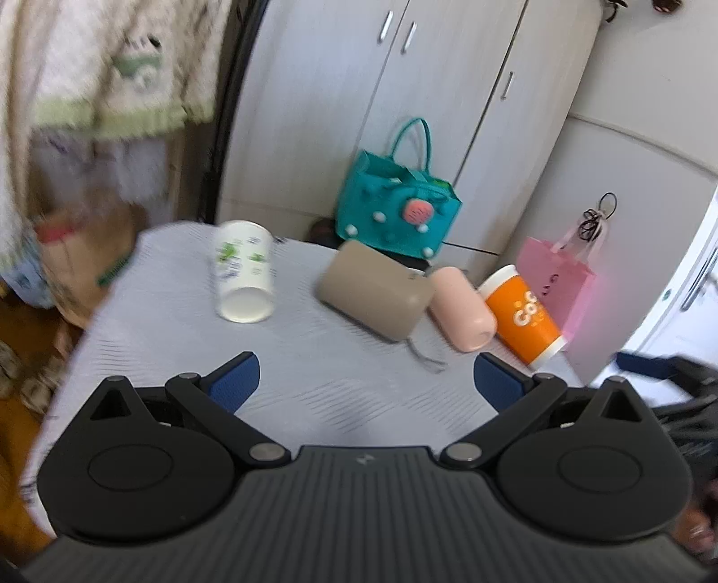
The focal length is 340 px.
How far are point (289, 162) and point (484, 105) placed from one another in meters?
0.612

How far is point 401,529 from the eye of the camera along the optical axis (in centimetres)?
4.1

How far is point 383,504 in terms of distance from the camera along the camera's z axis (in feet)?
0.153

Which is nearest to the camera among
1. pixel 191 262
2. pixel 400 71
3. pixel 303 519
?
pixel 303 519

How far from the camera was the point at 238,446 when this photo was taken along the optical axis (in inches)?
2.40

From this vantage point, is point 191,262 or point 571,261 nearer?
point 191,262

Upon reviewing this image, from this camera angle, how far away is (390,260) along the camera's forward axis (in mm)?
346

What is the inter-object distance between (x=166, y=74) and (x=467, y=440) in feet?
2.189

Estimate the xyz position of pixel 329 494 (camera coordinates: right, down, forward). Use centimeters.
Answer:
(-0.6, 3.7, 4.9)

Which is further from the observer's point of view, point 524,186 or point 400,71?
point 524,186

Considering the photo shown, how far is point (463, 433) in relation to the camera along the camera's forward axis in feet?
0.903

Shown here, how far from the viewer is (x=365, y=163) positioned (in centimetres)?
80.2

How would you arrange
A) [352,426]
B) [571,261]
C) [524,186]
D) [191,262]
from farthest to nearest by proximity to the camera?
[524,186] > [571,261] > [191,262] > [352,426]

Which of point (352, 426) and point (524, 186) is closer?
point (352, 426)

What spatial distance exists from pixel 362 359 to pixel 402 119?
0.767m

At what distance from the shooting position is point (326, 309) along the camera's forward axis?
35.9 centimetres

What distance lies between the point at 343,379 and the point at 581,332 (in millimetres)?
859

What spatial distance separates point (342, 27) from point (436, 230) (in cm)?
60.2

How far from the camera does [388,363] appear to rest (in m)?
0.324

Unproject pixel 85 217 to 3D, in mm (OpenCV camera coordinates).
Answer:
(-768, -166, 674)

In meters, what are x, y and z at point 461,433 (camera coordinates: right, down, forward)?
(0.090, 0.144, 0.274)

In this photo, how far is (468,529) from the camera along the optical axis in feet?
0.129

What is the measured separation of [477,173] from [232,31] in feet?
3.046
